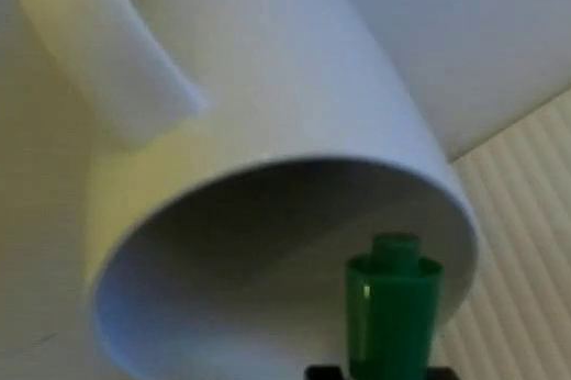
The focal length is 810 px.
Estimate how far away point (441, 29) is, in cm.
24.9
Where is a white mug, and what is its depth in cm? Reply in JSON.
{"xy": [294, 143], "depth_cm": 14.2}
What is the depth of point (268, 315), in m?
0.216
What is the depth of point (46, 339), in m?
0.348
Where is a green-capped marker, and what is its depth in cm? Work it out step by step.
Position in the image: (392, 275)
Edge pixels: (346, 311), (436, 311)
Apparent size = 436 - 346 = 90 px
Real size: about 1.7 cm
Distance = focal length * real size / apparent size = 810 * 1.7 / 90 = 15.3 cm
